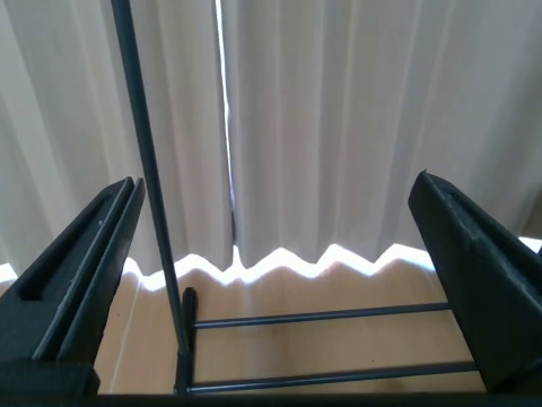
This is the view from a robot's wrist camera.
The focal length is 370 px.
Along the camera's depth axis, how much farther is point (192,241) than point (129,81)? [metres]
0.398 m.

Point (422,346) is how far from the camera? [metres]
0.916 m.

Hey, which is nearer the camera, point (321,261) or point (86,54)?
Point (86,54).

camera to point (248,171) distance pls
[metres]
0.815 m.

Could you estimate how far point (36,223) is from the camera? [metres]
0.872 m.

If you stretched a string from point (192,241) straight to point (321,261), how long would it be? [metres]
0.384 m.

